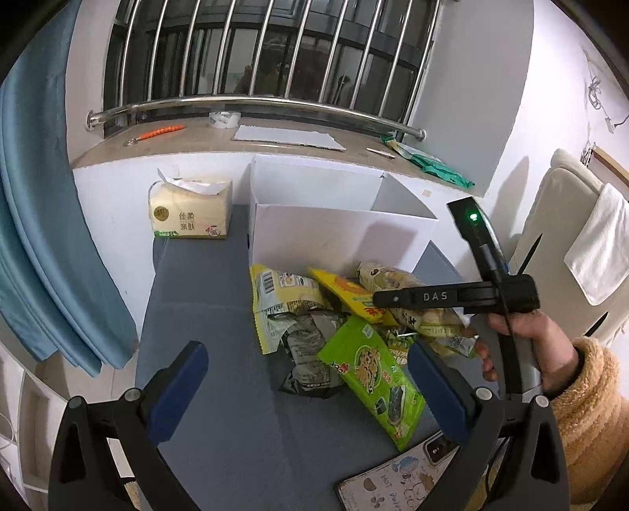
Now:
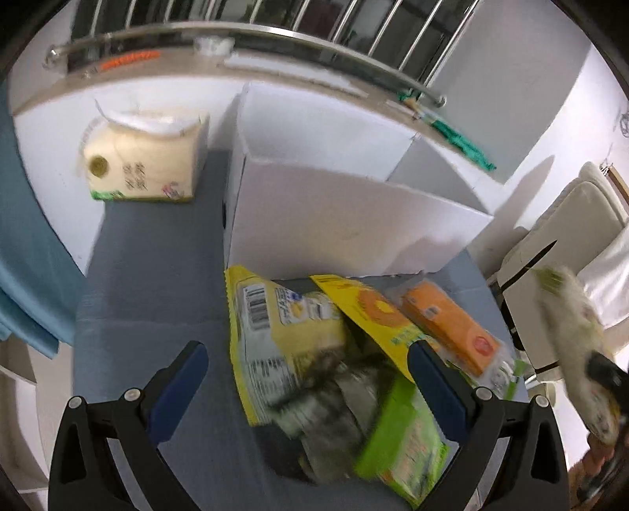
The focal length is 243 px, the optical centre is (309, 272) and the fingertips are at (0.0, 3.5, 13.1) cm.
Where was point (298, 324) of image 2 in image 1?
[289, 287]
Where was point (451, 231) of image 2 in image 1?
[406, 234]
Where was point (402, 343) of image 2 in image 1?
[359, 300]
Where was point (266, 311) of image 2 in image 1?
[272, 282]
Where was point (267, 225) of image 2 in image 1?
[272, 241]
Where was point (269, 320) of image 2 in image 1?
[274, 287]
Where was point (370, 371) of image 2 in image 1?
[337, 315]
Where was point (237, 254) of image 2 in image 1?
[257, 261]
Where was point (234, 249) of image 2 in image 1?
[255, 258]
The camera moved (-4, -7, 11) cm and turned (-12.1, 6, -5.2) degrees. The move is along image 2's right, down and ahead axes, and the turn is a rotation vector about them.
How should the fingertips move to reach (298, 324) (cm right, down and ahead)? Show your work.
Match in image 1: (289, 287)
Lens distortion: small
With the camera's turn undone = (289, 287) rotated by (12.1, -6, 5.2) degrees = (264, 232)
Shift in y = 232 - 324 = -92 px
Pixels from centre = 232 - 272 = -40 px
Depth = (focal length * move down - pixels from centre * move ahead) / shift = (243 * (-7) - (-40) * 11) / (-92) = (-1701 - (-440)) / (-92) = -1261 / (-92) = 13.7 cm
Right of the camera = (x - centre x) * depth / focal length = (298 - 309) * 13.7 / 243 = -0.6 cm
Down from the camera = (y - centre y) * depth / focal length = (324 - 272) * 13.7 / 243 = 2.9 cm
From the fingertips = (right, down, depth) - fingertips = (-0.6, 2.9, 13.7) - (0.0, 3.5, 13.1) = (-0.6, -0.6, 0.6) cm
Between the fingers? maybe
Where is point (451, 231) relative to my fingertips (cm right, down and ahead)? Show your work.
Match in image 1: (406, 234)
Lens distortion: too large to triangulate
Estimated depth ~ 21.8 cm
Right of the camera ~ 14.6 cm
Down from the camera ~ -4.2 cm
From the fingertips = (right, down, depth) - fingertips = (14.6, -4.2, 21.8) - (0.0, 3.5, 13.1) = (14.6, -7.7, 8.7) cm
Between the fingers? no
